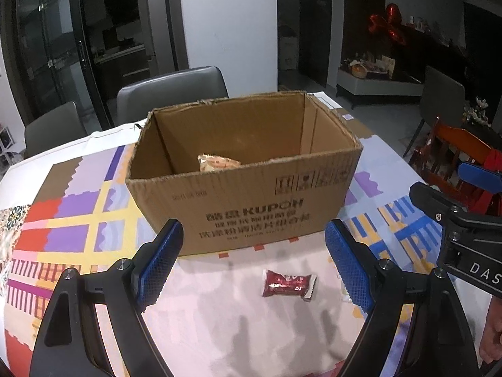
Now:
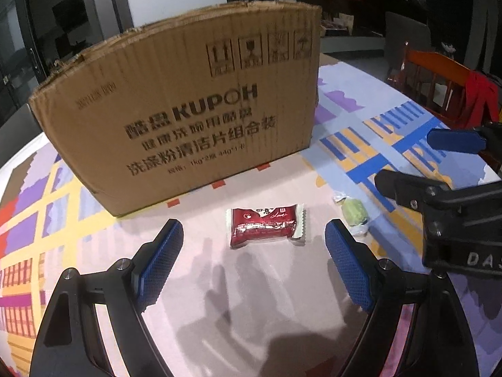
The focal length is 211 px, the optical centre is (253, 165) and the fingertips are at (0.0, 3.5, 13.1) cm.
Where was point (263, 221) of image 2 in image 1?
[287, 284]
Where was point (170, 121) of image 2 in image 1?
[239, 215]
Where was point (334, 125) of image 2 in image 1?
[354, 210]
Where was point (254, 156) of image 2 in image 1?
[289, 234]
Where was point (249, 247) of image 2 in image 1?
[273, 297]
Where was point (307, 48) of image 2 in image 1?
[344, 177]
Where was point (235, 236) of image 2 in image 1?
[267, 290]
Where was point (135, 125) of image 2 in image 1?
[214, 214]
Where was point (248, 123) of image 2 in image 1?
[291, 218]
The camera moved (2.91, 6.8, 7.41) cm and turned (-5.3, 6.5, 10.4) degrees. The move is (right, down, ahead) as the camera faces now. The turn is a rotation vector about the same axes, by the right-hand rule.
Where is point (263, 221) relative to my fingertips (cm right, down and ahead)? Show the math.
Same point in image 1: (287, 284)
Lens distortion: too large to triangulate
Estimated depth ≈ 15.8 cm
Right of the camera = (x − centre x) × depth / focal length = (263 − 253) × 15.8 / 211 = 0.7 cm
Down from the camera = (y − centre y) × depth / focal length = (221 − 165) × 15.8 / 211 = 4.2 cm
Offset = (right, down, depth) − fingertips = (0.7, 4.2, 15.8) − (0.0, 3.5, 13.1) = (0.7, 0.7, 2.7) cm
Is that point where the fingertips would close? no
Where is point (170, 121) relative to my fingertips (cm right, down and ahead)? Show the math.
Same point in image 1: (239, 215)
Lens distortion: small
With the camera's turn undone = (239, 215) rotated by (5.3, -6.5, -10.4) degrees = (223, 199)
Parallax in y = 199 − 121 = 78 px
Pixels from centre = 199 − 165 = 34 px
Depth = (focal length × move down − pixels from centre × move ahead) / parallax = (211 × 6.8 − 34 × 7.41) / 78 = (1434.8 − 251.94) / 78 = 1182.86 / 78 = 15.2 cm
Right of the camera ≈ -6.4 cm
Down from the camera ≈ -3.3 cm
Offset = (right, down, depth) − fingertips = (-6.4, -3.3, 15.2) − (0.0, 3.5, 13.1) = (-6.4, -6.8, 2.1) cm
Is that point where the fingertips would close? no
